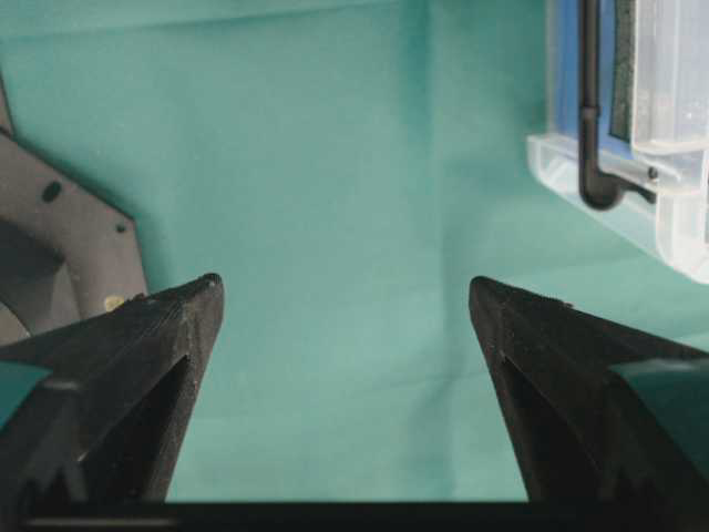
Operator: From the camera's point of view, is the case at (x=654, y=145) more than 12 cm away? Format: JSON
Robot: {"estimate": true}
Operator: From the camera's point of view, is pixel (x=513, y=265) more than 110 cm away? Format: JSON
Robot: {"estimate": false}
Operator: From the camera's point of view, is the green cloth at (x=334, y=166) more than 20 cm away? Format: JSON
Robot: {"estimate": true}
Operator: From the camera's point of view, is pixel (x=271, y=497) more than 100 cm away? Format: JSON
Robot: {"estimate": false}
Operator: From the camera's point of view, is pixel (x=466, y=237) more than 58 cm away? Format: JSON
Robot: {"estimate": false}
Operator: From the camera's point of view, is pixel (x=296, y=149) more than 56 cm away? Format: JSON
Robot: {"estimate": false}
